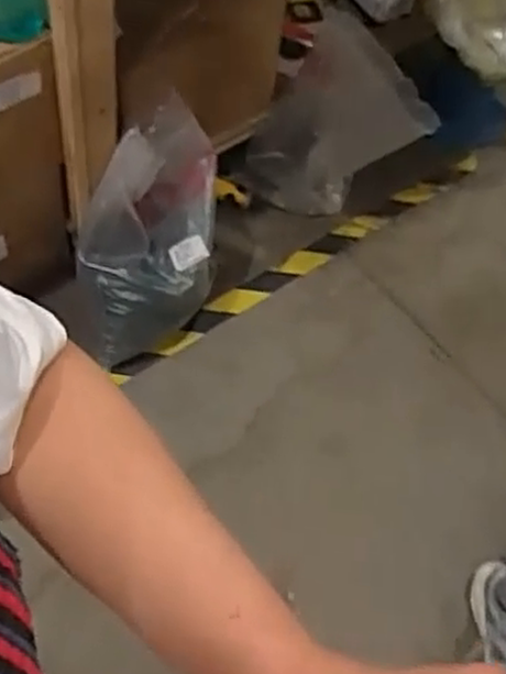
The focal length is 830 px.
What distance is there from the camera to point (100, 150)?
52.06 inches

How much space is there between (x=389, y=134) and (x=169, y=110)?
522mm

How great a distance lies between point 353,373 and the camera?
1.580m

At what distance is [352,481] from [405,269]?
1.523ft

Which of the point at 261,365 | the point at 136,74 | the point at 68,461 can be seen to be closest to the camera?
the point at 68,461

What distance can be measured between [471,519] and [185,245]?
0.662m

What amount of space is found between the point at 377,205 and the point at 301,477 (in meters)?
0.709

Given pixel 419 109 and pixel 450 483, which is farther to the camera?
pixel 419 109

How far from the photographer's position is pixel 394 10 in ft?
6.203

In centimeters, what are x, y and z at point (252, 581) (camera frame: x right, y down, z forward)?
(-0.1, 9.0, 30.9)

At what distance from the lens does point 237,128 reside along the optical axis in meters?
1.667

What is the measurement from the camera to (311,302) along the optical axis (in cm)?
164.2

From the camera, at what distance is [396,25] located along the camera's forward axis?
1.911 meters

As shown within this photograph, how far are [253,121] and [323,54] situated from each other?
0.212 meters

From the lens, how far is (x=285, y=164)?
174.7 cm

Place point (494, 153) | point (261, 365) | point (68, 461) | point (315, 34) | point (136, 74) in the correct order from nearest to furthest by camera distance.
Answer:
point (68, 461), point (136, 74), point (261, 365), point (315, 34), point (494, 153)

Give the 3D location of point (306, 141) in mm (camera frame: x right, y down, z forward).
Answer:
(106, -398, 1710)

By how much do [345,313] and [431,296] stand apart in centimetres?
17.3

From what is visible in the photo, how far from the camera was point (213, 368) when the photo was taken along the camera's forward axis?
1.562 metres

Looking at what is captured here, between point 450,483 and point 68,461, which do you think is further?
point 450,483

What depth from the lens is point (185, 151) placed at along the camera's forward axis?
4.651 feet

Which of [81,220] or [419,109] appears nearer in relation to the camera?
[81,220]

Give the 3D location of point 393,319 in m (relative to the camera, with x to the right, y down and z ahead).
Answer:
(0.266, -0.034, 1.636)
